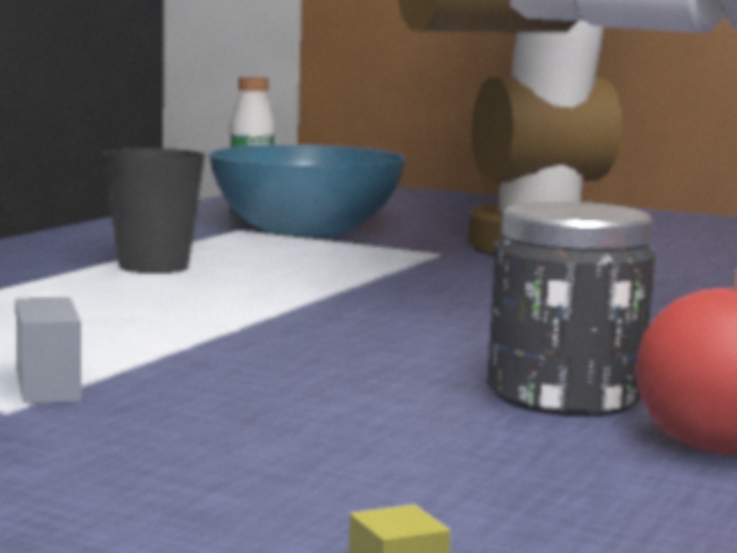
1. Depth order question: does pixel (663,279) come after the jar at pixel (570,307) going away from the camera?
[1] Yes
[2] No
1
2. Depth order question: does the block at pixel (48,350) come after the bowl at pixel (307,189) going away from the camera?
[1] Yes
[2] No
2
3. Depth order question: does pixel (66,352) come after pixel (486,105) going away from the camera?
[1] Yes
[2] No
2
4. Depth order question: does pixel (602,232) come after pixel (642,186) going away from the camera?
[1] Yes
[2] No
2
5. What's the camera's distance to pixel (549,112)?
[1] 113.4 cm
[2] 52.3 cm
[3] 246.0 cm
1
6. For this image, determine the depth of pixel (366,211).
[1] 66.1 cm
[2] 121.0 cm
2
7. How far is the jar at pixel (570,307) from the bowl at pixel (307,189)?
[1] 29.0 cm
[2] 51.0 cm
2
